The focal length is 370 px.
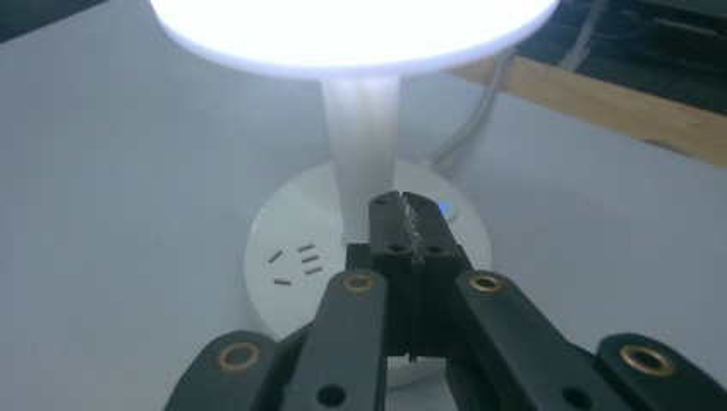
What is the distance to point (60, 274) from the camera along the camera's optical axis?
0.20m

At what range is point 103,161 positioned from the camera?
251 mm

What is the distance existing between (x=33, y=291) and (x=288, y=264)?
14.0 cm

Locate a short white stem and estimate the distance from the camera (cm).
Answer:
[362,146], 11.7 cm

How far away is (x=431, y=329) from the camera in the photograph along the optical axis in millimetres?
76

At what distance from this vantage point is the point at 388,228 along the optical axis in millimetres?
86

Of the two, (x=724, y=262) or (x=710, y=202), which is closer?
(x=724, y=262)

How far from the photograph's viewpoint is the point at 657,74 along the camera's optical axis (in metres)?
1.54

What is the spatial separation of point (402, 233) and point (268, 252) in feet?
0.34

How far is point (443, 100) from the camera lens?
0.29 m

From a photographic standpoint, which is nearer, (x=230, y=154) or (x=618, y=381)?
(x=618, y=381)

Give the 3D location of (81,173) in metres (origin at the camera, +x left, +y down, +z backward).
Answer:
(0.186, -0.021, -0.244)

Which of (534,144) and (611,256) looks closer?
(611,256)

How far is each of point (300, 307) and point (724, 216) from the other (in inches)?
9.80

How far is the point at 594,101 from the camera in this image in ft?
1.06

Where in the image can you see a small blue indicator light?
(443, 208)

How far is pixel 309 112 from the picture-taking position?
28.3 cm

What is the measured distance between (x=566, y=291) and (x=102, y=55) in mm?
413

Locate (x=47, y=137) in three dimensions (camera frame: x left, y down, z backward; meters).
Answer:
(0.228, -0.049, -0.267)
